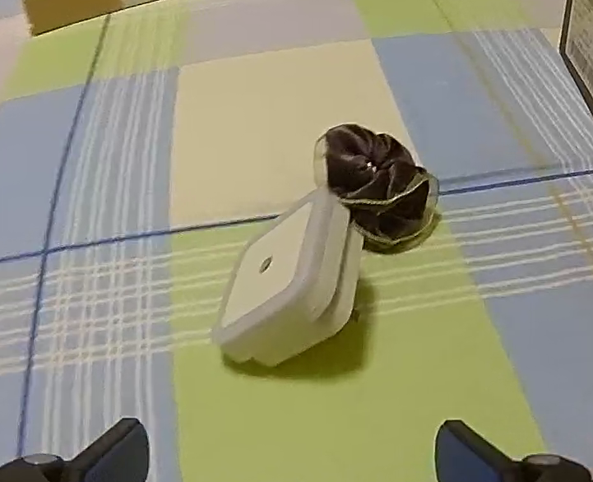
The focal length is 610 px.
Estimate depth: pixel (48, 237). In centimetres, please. 33.1
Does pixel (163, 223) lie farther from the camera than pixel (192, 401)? Yep.
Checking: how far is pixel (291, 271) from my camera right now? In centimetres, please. 23.3
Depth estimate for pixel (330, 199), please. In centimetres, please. 25.5
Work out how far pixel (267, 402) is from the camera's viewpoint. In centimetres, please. 25.4
